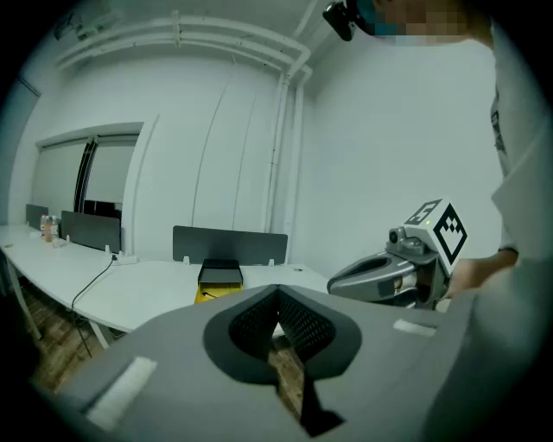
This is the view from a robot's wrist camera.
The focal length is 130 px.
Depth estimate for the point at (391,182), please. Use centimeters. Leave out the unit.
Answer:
58.9
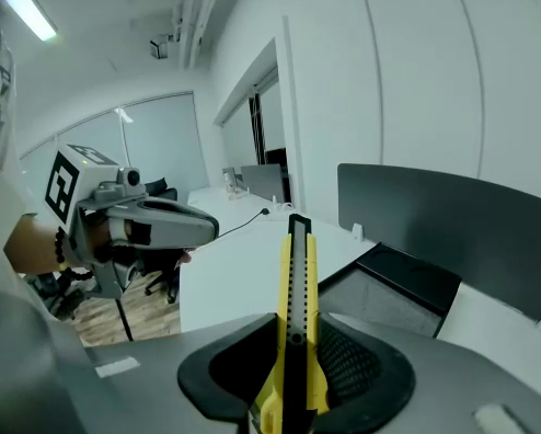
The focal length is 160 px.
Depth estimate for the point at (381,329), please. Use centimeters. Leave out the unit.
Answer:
6.3
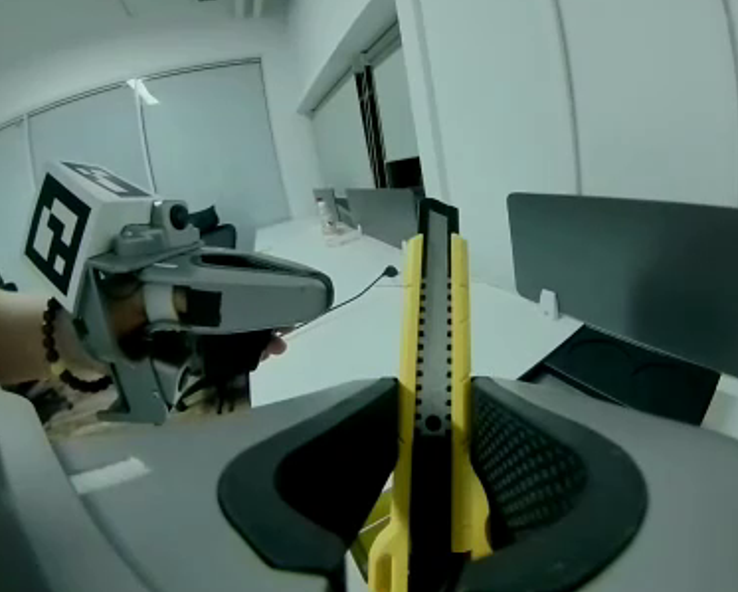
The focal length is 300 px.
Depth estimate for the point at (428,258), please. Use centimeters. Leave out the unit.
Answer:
13.4
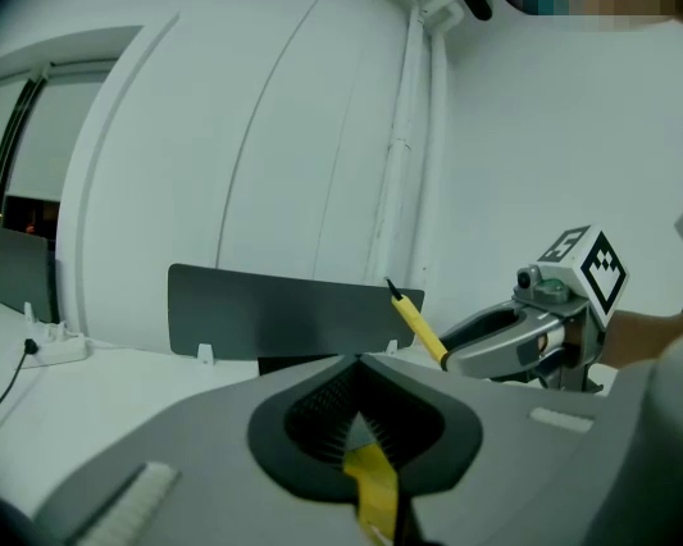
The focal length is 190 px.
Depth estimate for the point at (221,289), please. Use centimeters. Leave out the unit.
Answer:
43.2
